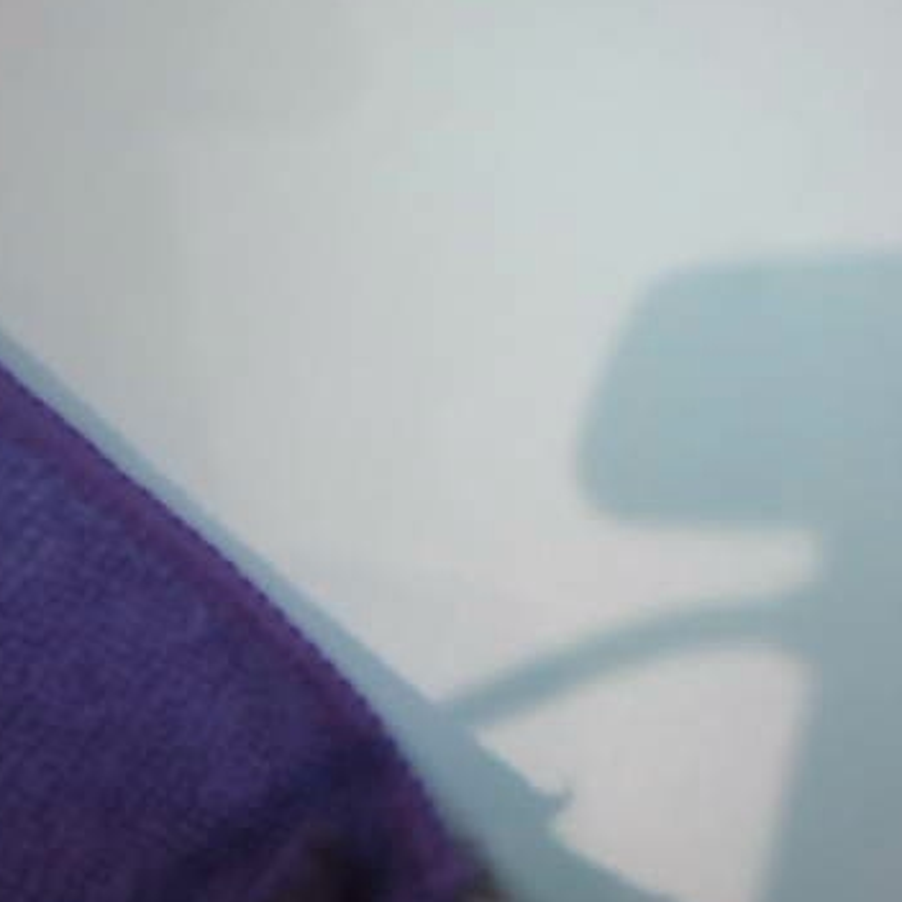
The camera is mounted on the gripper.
Ignoring sideways offset, the cloth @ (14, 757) is ahead of the fingertips along the approach axis by 0.5 in.
The off-center distance of the cloth from the gripper centerline is 1.5 in left.
